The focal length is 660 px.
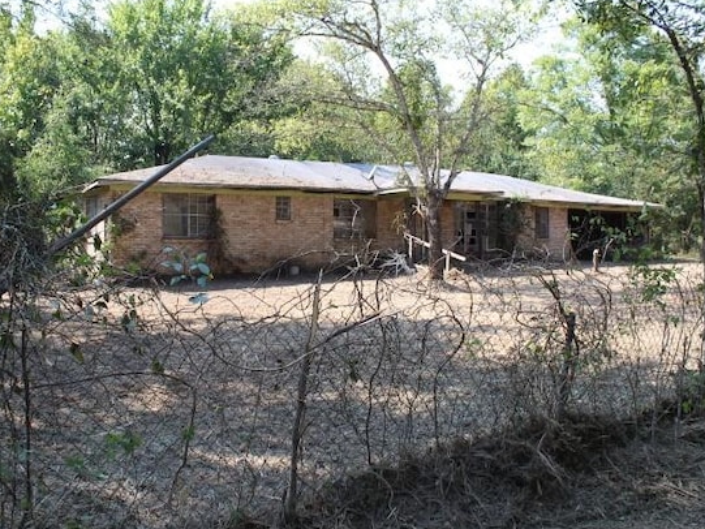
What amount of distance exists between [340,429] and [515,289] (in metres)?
1.64

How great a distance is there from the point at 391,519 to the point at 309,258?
1672 cm

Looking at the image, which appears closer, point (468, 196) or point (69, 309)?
point (69, 309)

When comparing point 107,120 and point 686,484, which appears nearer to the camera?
point 686,484

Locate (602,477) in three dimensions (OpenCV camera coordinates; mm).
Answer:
(1536, 1309, 4112)

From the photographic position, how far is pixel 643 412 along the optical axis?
190 inches

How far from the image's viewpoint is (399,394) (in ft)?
13.4

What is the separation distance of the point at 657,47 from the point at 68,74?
36083 millimetres

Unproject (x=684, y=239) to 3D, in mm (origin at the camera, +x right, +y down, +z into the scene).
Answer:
(3085, -236, 6248)

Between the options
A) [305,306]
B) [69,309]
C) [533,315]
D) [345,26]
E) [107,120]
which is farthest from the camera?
[107,120]

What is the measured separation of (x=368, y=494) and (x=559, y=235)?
2508cm

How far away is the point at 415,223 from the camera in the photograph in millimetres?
23264

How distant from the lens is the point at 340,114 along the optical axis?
835 inches

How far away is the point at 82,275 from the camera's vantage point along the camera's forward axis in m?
2.88

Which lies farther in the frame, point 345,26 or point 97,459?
point 345,26

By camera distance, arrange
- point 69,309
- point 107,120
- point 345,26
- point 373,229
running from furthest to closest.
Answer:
point 107,120 > point 373,229 > point 345,26 > point 69,309

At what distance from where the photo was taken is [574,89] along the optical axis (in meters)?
38.7

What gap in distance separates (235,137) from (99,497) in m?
34.0

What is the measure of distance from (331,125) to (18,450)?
19056mm

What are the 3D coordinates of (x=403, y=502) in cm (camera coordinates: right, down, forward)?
(28, 130, 363)

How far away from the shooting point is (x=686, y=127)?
10290 mm

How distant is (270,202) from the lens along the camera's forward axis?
19.9m

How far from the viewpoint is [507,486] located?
3871mm
